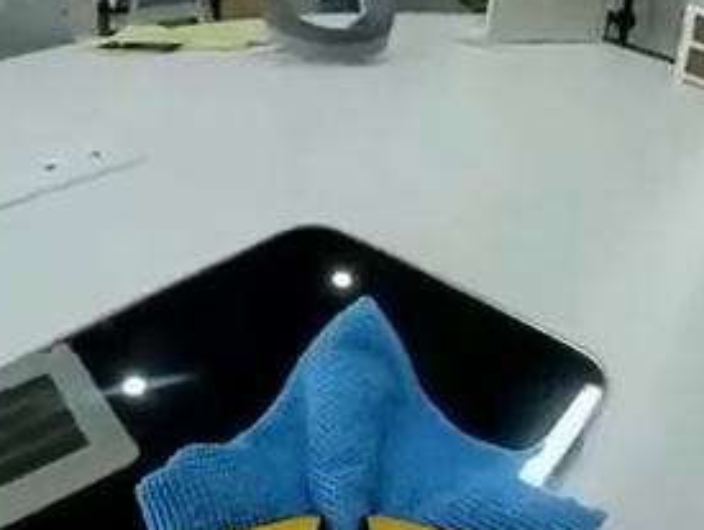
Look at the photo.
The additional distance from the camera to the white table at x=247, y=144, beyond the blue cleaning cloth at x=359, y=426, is 23.6 cm.
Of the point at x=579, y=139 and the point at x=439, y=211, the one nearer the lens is the point at x=439, y=211.
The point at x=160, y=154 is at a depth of 34.6 cm.
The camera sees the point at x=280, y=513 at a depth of 11.5 cm.
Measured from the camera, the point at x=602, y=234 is 29.3 cm away.
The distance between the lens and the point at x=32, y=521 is 11.5 cm.
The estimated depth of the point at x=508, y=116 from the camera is 49.0 cm.
